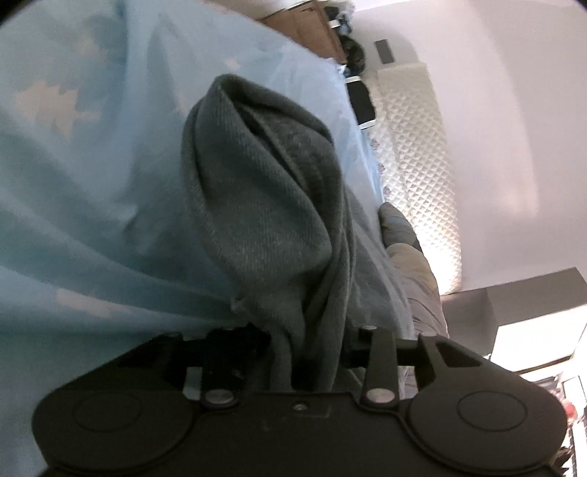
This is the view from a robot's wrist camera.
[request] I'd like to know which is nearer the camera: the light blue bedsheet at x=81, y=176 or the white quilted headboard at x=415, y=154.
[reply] light blue bedsheet
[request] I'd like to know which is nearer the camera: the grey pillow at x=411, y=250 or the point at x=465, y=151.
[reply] grey pillow at x=411, y=250
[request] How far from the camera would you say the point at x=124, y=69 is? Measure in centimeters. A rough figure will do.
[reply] 12
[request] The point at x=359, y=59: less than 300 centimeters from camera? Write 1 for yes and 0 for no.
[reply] 1
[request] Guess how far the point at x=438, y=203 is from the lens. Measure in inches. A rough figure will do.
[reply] 66
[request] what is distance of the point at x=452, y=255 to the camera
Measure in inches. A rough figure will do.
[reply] 72
